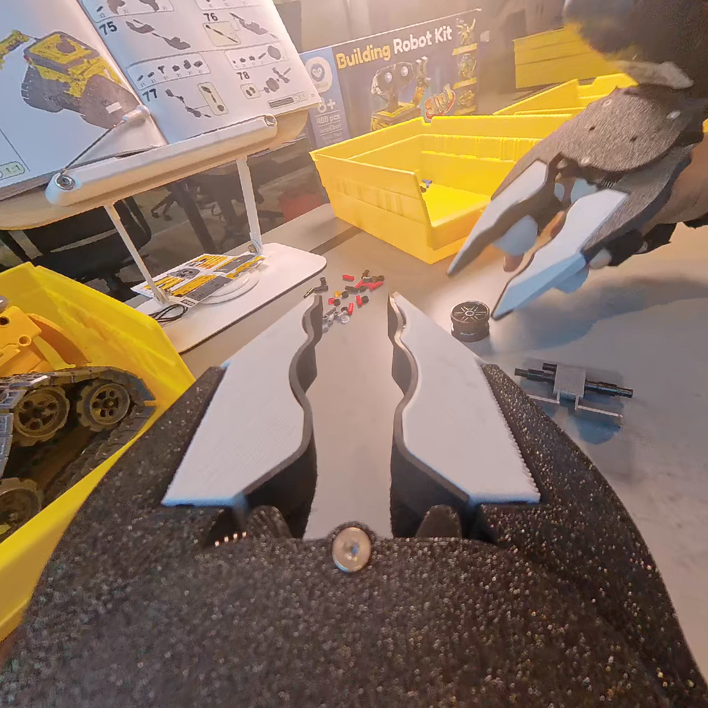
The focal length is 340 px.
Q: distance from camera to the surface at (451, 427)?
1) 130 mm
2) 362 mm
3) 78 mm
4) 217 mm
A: 3)
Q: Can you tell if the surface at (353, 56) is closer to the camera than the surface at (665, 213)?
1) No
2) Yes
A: 1)
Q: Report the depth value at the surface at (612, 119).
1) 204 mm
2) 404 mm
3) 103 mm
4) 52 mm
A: 1)
